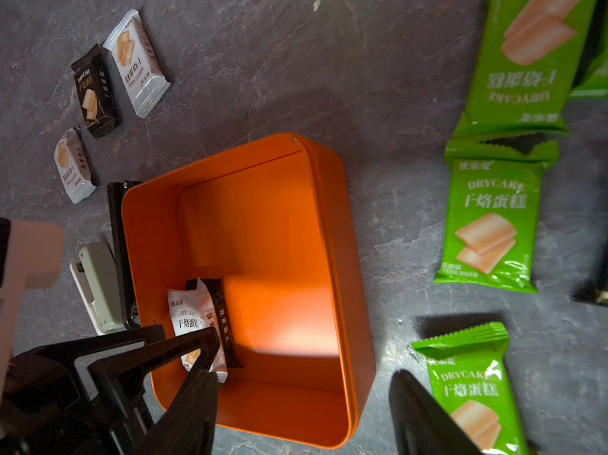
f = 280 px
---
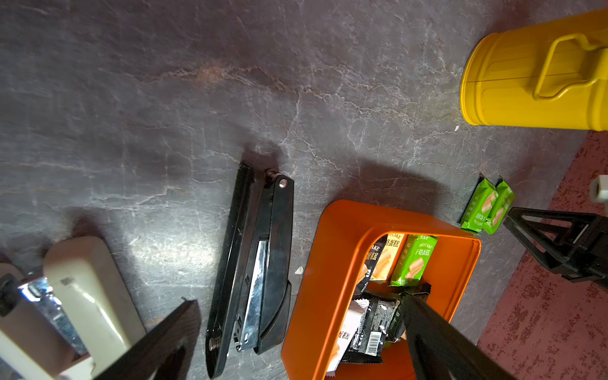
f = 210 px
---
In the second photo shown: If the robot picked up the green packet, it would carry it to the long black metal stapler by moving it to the left in the frame.
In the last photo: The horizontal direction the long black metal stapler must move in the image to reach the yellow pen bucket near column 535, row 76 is right.
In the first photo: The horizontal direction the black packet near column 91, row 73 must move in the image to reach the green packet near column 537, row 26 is right.
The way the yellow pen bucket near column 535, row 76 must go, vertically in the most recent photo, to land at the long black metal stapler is down.
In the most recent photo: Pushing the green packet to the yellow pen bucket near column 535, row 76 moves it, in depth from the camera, closer
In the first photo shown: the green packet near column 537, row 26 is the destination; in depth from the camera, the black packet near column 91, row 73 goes closer
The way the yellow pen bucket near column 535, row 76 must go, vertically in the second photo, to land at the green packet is down.
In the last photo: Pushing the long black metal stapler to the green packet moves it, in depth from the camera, farther
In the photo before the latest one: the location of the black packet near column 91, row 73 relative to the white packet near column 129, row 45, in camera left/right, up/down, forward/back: 63 mm to the left, 11 mm down and 31 mm forward
